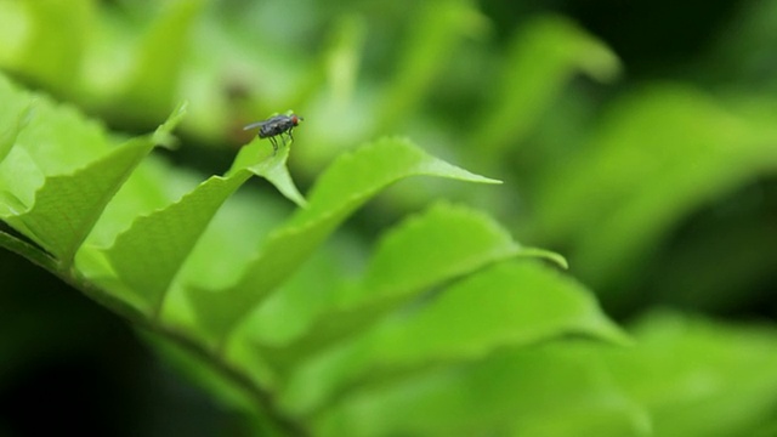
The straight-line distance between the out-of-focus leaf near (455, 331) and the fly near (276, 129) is 4.6 centimetres.
